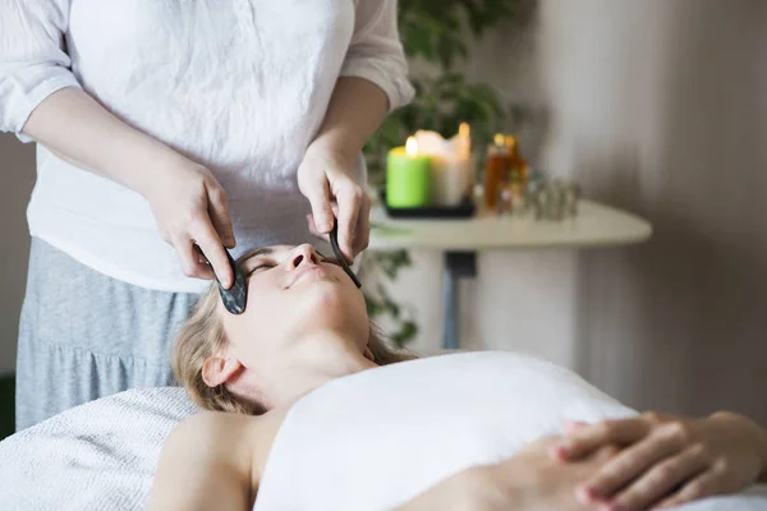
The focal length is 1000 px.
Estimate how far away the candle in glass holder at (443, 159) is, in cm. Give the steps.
Edges: (460, 124), (459, 204)
Physical size ~ 20.0 cm
Apparent size = sqrt((460 - 459)**2 + (204 - 124)**2) = 80 px
Distance from the camera = focal length * physical size / apparent size = 1000 * 20.0 / 80 = 250.0 cm
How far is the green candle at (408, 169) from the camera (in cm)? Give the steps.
Edges: (409, 138), (409, 208)
Physical size ~ 17.4 cm
Apparent size = 208 - 138 = 70 px
Distance from the camera = focal length * physical size / apparent size = 1000 * 17.4 / 70 = 248.6 cm
